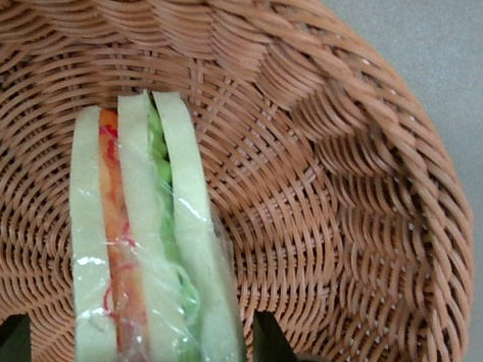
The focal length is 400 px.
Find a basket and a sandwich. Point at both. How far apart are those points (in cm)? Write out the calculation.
Basket: at (3, 31), depth ≈ 15.9 cm
Sandwich: at (159, 341), depth ≈ 11.7 cm
Offset across the image ≈ 12.6 cm
Depth offset = 15.9 − 11.7 = 4.2 cm
Total distance = √(offset across the image² + depth offset²) = √(12.6² + 4.2²) = 13.3 cm
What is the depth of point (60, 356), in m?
0.236
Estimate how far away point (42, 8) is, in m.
0.152
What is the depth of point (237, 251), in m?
0.195
